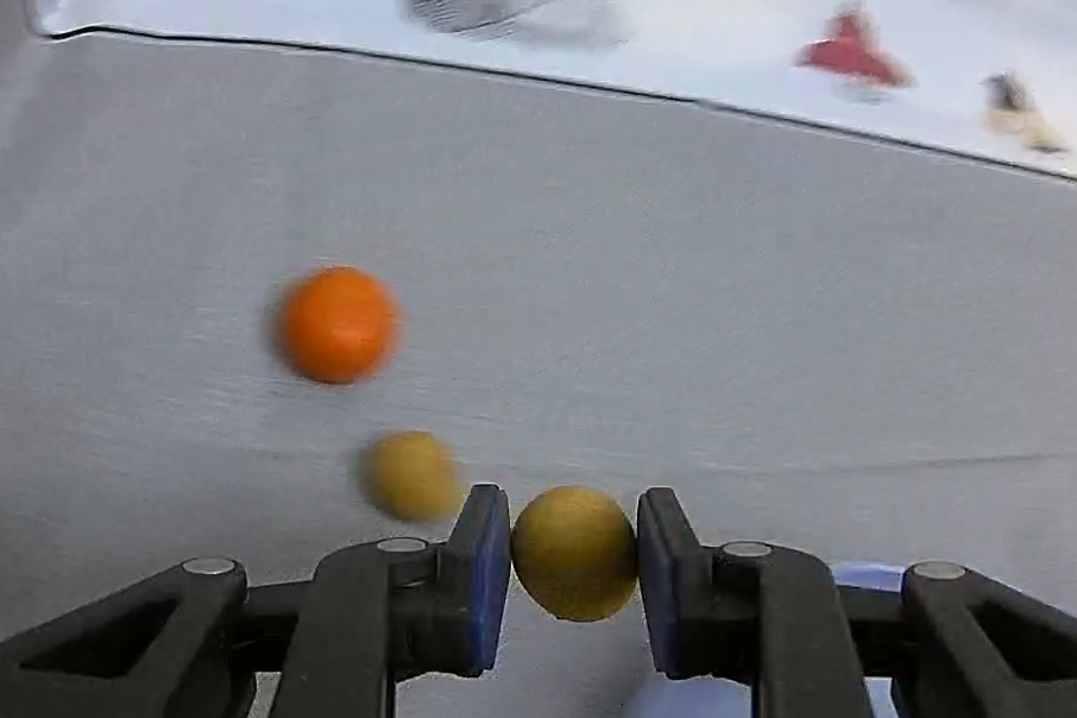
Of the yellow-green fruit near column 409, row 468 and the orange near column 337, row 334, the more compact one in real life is the yellow-green fruit.
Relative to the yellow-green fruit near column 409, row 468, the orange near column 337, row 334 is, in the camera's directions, 2.7 cm to the left, 4.1 cm up and 1.7 cm forward.
